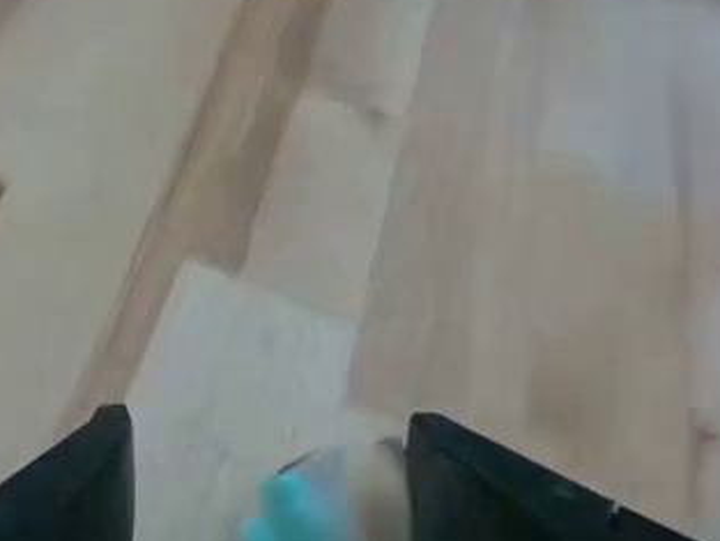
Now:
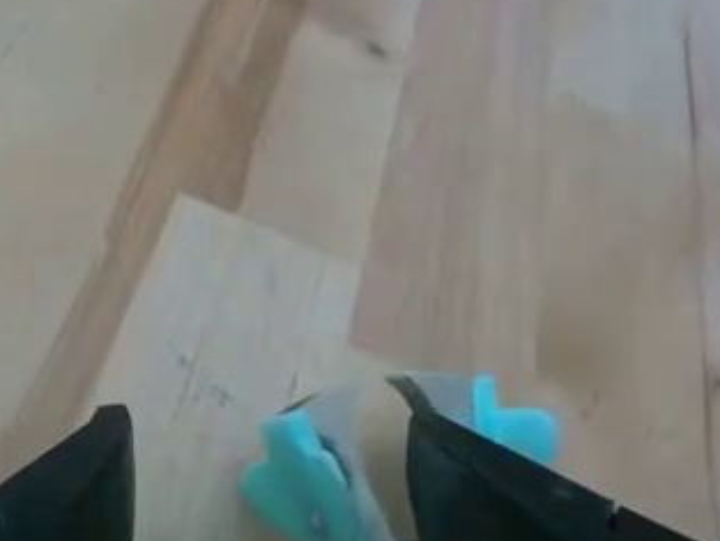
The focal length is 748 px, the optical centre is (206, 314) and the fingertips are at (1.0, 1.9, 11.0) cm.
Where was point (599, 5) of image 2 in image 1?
[590, 65]
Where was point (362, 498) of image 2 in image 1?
out of view
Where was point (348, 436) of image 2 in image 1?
[343, 491]
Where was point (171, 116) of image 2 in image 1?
[179, 184]
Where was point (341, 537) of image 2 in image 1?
out of view
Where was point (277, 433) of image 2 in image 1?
[276, 490]
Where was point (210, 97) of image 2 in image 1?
[216, 166]
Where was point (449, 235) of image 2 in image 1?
[442, 294]
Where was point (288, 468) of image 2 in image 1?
[284, 524]
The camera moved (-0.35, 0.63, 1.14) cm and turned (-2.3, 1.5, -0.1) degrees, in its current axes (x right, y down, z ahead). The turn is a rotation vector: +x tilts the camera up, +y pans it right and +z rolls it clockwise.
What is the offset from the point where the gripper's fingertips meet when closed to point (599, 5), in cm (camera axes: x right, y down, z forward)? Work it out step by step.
In image 1: (590, 65)
Lens distortion: small
With the camera's turn undone = (590, 65) rotated by (2.3, -1.5, 0.1) degrees = (571, 35)
Parallax in y = 35 - 5 = 30 px
Pixels from centre = 35 - 314 = -279 px
Depth = (focal length * move down - pixels from centre * move ahead) / parallax = (748 * 0.63 - (-279) * 1.14) / 30 = (471.24 - (-318.06)) / 30 = 789.3 / 30 = 26.3 cm
Right of the camera: about 14.0 cm
Down from the camera: about -11.0 cm
Offset = (right, down, depth) - fingertips = (14.0, -11.0, 26.3) - (1.0, 1.9, 11.0) = (13.0, -12.9, 15.3) cm
Would the fingertips close on that exact spot? no
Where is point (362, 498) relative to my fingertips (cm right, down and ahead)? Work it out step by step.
In image 1: out of view, so can't triangulate
Depth: about 12.2 cm
Right of the camera = (x - centre x) * depth / focal length = (362 - 206) * 12.2 / 748 = 2.5 cm
Down from the camera = (y - centre y) * depth / focal length = (498 - 314) * 12.2 / 748 = 3.0 cm
Offset = (right, down, depth) - fingertips = (2.5, 3.0, 12.2) - (1.0, 1.9, 11.0) = (1.5, 1.1, 1.2) cm
Would the fingertips close on that exact spot? maybe
